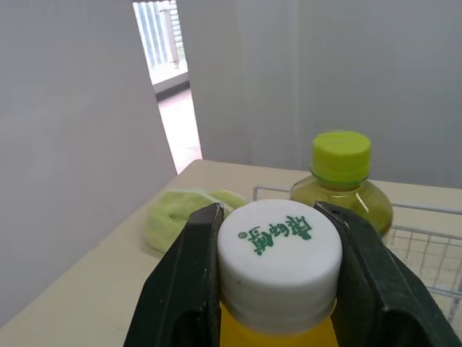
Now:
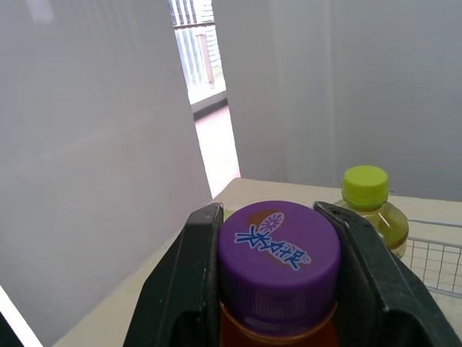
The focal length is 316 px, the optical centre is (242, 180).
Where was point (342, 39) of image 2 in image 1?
[312, 7]
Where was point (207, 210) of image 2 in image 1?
on the gripper
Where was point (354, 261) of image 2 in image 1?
on the gripper
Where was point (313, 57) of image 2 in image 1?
[280, 26]
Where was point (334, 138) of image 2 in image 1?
[302, 117]
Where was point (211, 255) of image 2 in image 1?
on the gripper
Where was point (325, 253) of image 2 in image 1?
on the gripper
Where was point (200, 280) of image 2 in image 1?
on the gripper
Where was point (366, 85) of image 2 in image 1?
[336, 59]
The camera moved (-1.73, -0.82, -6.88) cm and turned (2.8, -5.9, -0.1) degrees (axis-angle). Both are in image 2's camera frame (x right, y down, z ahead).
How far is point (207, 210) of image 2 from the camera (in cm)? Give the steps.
Same point in image 1: it moves with the camera, so can't triangulate
Depth: about 8.7 cm
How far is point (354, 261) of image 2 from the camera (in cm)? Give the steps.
Same point in image 1: it moves with the camera, so can't triangulate
Depth: about 6.8 cm
